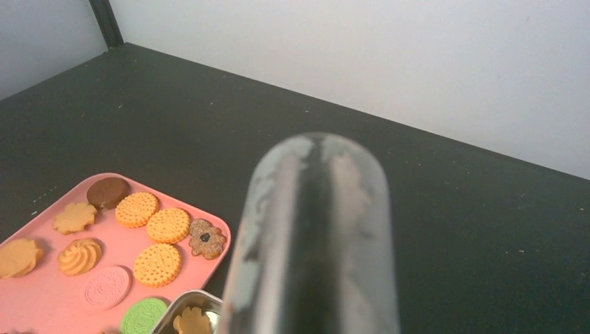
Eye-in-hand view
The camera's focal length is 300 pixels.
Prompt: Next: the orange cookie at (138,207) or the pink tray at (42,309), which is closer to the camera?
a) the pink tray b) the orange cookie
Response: a) the pink tray

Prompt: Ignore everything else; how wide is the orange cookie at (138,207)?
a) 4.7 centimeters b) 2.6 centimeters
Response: a) 4.7 centimeters

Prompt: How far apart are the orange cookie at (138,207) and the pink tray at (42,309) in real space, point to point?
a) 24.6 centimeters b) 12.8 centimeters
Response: b) 12.8 centimeters

